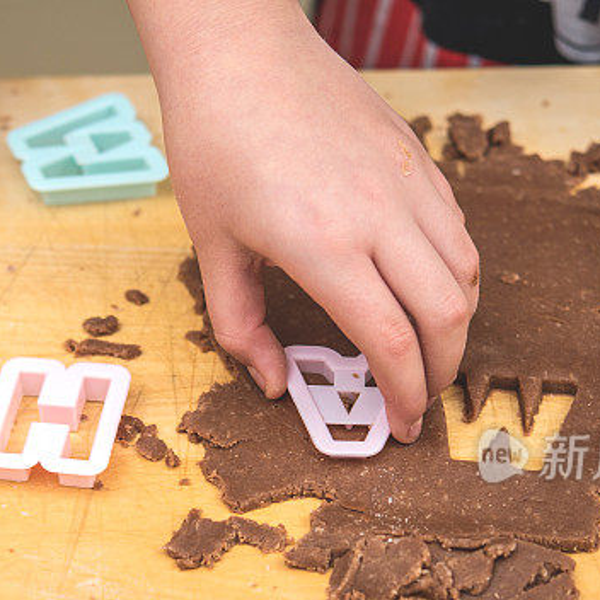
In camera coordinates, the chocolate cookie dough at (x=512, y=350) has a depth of five hundred twelve millimetres.
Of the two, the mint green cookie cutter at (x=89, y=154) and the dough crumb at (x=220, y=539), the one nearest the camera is the dough crumb.
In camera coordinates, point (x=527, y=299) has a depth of five hundred twenty-eight millimetres.
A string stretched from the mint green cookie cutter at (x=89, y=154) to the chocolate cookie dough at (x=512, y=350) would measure one hundred fifty-four millimetres.
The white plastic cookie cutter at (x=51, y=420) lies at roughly five hundred two millimetres from the camera.
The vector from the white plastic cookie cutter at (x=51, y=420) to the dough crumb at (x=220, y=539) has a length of sixty-six millimetres.
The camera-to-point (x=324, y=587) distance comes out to four hundred sixty-three millimetres.
